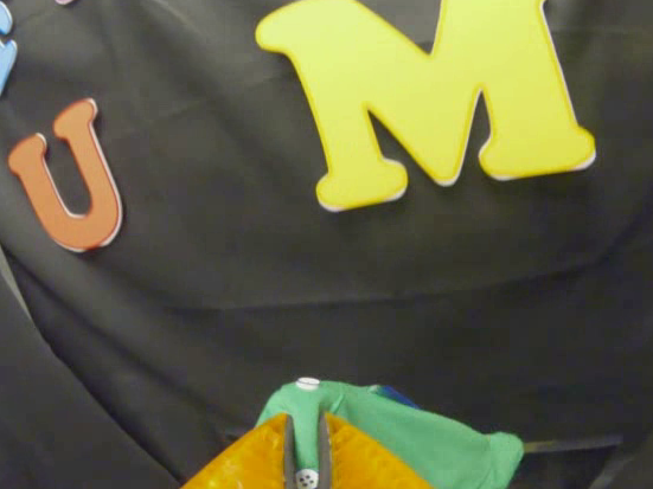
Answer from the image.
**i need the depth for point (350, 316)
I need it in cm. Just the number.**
58.2

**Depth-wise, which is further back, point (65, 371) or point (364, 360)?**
point (65, 371)

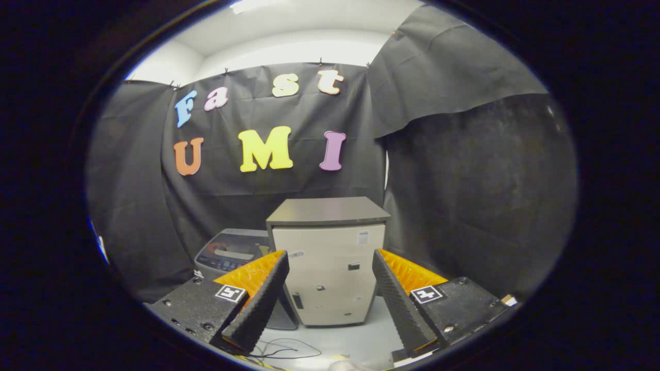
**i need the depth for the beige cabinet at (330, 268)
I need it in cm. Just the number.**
50.2

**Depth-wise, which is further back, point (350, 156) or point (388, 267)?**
point (350, 156)

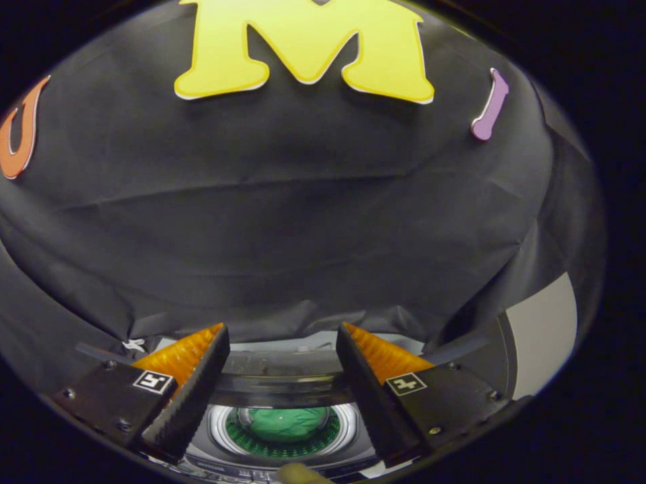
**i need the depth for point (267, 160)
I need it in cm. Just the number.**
29.5

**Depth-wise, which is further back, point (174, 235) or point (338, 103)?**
point (174, 235)

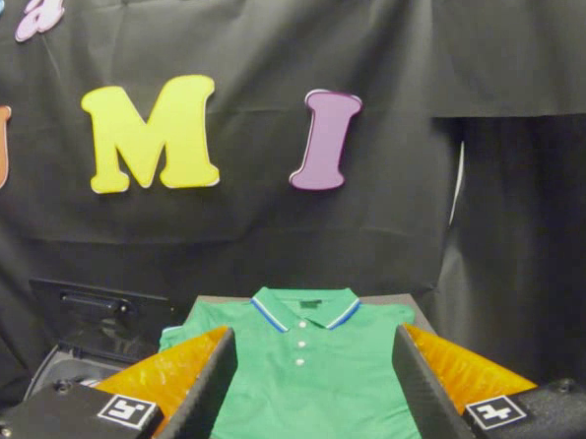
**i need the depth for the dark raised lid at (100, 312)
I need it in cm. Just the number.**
51.2

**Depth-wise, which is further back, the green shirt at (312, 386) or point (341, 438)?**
green shirt at (312, 386)

